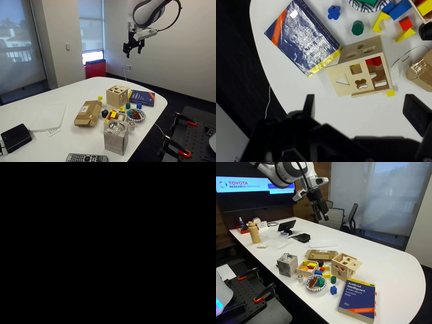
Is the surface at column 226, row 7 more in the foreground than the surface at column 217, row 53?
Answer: Yes
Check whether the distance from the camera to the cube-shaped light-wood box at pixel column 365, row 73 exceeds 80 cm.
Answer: No
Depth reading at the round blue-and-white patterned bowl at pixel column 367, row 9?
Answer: 50.5 cm
